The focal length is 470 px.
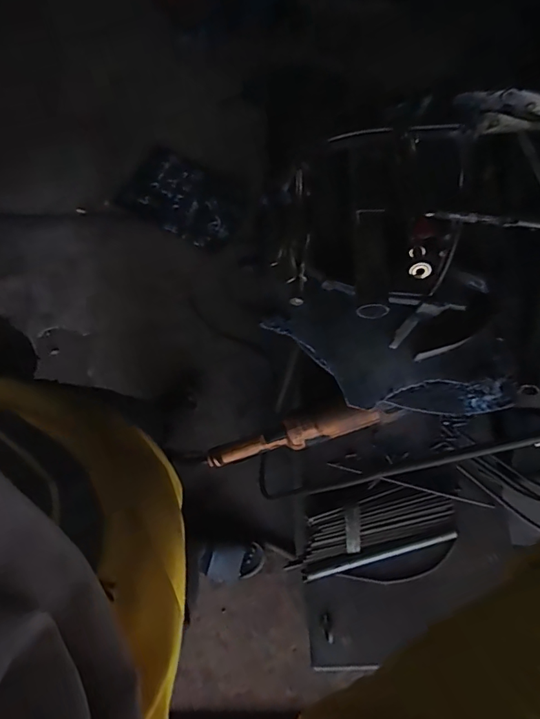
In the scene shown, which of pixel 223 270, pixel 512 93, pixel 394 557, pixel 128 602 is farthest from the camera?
pixel 223 270

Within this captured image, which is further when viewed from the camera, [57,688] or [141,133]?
[141,133]

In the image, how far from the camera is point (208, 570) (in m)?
1.170

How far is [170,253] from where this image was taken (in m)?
1.433

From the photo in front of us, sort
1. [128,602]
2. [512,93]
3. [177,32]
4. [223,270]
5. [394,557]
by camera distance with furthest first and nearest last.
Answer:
[177,32], [223,270], [394,557], [512,93], [128,602]

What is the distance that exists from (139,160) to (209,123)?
27.5 cm

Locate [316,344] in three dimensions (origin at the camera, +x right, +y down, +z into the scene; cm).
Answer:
(4.8, -1.5, 49.6)

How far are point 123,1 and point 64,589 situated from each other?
1.852 meters

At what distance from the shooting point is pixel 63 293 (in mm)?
1428

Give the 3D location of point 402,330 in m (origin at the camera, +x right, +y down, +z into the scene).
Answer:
(0.140, -0.030, 0.501)

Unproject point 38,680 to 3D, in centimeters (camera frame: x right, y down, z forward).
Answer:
(-8.8, 12.3, 18.0)

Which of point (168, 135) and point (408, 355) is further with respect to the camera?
point (168, 135)

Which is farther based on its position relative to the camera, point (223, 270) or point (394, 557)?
point (223, 270)

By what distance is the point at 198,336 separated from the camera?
1396mm

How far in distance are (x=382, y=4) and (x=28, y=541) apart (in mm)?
2076

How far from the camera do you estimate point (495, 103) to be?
1.423ft

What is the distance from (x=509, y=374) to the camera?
1.633 feet

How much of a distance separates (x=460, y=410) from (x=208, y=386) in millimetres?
928

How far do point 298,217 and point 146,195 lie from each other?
3.885 feet

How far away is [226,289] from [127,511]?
112.9 cm

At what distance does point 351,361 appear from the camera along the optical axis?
493 millimetres

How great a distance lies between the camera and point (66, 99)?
1586 millimetres

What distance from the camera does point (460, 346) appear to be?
1.627 feet
